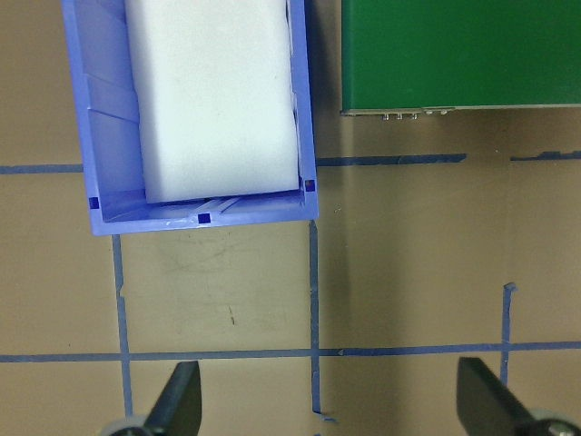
Operator: Tell me the distance between the spot at (48, 408) and the spot at (549, 177). (in m) Leave out the unit.
Robot: 0.706
Operator: Estimate how far from the lens the spot at (549, 177) is. (in m) Leave out the unit.
Robot: 0.506
Operator: Which has the larger distance to the camera, the spot at (272, 100) or the spot at (48, 408)?
Robot: spot at (48, 408)
Operator: what depth is the spot at (97, 212) at
(in m) Leave out the unit.
Robot: 0.375
Operator: the depth at the spot at (199, 94)? (in m) Leave out the unit.
Robot: 0.464
